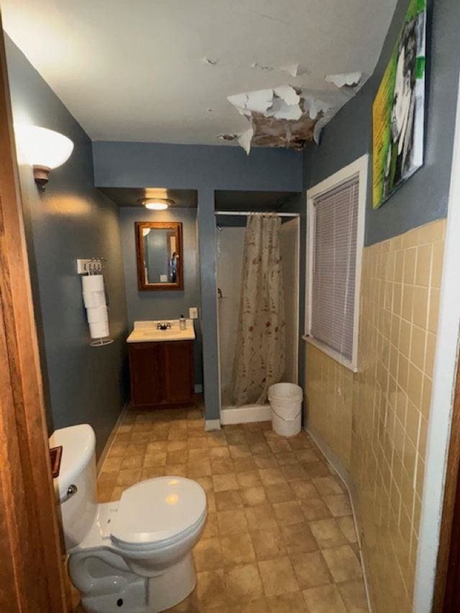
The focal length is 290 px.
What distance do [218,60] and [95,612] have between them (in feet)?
8.25

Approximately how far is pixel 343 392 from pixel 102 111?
7.68 ft

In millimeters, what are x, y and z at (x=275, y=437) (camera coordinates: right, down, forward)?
(388, 1112, 2490)

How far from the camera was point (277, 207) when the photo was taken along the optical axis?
10.4 feet

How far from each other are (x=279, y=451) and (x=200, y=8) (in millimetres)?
2603

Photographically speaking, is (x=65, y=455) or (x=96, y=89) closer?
(x=65, y=455)

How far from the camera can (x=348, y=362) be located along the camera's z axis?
1.82m

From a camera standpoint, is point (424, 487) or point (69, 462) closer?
point (424, 487)

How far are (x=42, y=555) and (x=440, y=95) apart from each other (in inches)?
58.0

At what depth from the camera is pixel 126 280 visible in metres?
3.11

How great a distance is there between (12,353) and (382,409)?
1.28 m

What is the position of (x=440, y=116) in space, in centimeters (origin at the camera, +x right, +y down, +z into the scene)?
(57, -52, 80)

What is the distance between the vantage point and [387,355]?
117 centimetres

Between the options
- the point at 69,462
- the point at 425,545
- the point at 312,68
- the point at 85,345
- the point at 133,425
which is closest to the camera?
the point at 425,545

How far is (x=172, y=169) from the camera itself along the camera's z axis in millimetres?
2340

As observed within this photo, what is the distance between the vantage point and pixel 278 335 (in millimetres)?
2738

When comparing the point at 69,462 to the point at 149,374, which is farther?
the point at 149,374

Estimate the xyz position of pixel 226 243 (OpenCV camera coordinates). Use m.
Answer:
(-0.04, -0.68, 3.20)

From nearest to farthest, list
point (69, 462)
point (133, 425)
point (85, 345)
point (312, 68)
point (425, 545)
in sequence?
point (425, 545) < point (69, 462) < point (312, 68) < point (85, 345) < point (133, 425)

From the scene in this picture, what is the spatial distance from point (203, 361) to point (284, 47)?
2130 millimetres

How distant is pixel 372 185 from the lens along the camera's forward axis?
4.82 feet

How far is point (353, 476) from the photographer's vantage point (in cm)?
171

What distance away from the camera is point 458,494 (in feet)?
2.30
